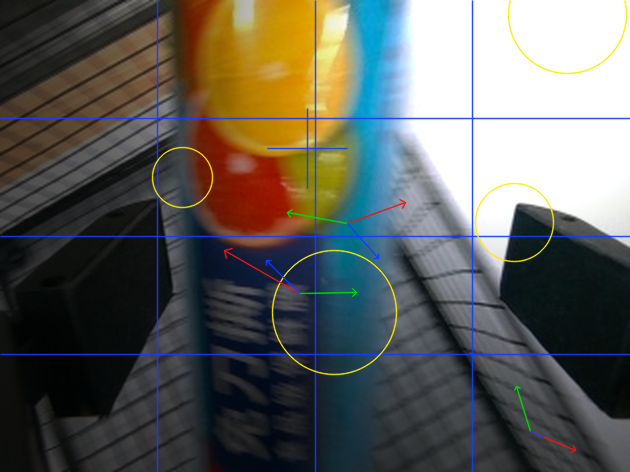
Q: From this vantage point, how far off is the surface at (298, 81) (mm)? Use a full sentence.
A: In this image, the depth of the surface at (298, 81) is roughly 87 mm.
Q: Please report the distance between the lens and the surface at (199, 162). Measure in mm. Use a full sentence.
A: The distance between the lens and the surface at (199, 162) is 95 mm.
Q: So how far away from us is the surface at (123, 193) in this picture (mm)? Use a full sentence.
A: The image puts the surface at (123, 193) at a depth of 237 mm.
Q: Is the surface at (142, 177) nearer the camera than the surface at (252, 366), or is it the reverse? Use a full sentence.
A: Between the surface at (142, 177) and the surface at (252, 366), the one more in the foreground is the surface at (252, 366).
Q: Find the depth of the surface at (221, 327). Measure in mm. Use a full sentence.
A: Along the camera's viewing axis, the surface at (221, 327) is 101 mm out.
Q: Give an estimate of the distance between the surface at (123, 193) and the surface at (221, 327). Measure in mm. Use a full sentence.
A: In the real scene, the surface at (123, 193) and the surface at (221, 327) are separated by 167 mm, point to point.
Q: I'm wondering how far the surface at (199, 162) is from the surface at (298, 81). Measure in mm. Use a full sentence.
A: The direct distance between the surface at (298, 81) and the surface at (199, 162) works out to 28 mm.
